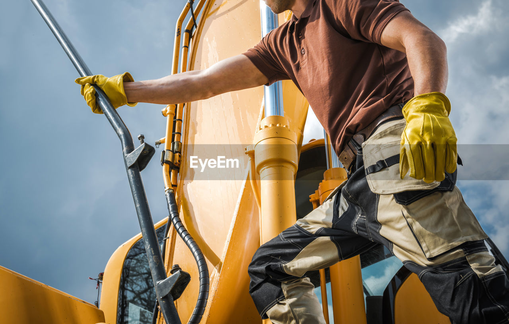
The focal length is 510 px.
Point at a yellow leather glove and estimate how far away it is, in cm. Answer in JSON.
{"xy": [428, 138], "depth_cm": 141.5}
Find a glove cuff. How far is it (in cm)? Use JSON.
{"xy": [428, 105], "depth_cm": 145.5}
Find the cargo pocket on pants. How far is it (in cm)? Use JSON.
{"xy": [441, 222], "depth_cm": 145.5}
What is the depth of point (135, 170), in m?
1.67
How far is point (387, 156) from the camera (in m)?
1.56
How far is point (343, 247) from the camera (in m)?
1.76
